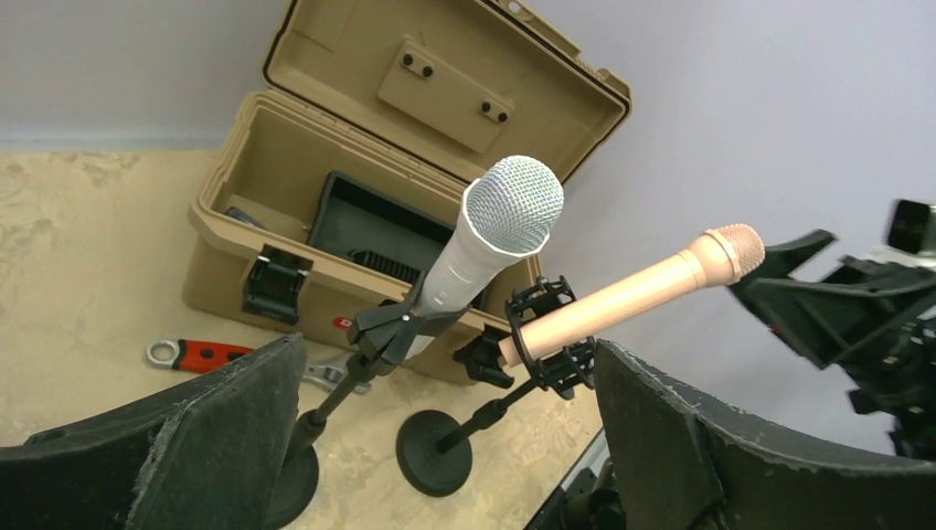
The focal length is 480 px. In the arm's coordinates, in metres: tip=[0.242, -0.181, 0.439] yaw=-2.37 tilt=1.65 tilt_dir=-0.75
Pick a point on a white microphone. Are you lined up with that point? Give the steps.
White microphone: at (511, 201)
Where the gripper would land if lowered vertically: below the picture
Gap right in the picture: about 0.026 m
Gap up in the picture: about 0.091 m
Picture right, in the arm's axes = (cos(yaw), sin(yaw)) = (cos(-2.37), sin(-2.37)) = (-0.717, -0.697)
Picture up, in the arm's axes = (-sin(yaw), cos(yaw)) = (0.697, -0.717)
Move = gap right * picture right + gap up * picture up = 0.026 * (-0.717, -0.697) + 0.091 * (0.697, -0.717) = (0.045, -0.083) m
New position = tip + move = (0.242, -0.181) + (0.045, -0.083) = (0.287, -0.264) m
Length of the move = sqrt(0.045^2 + (-0.083)^2) = 0.094 m
Lined up (within 0.02 m)? 0.094 >= 0.02, so no
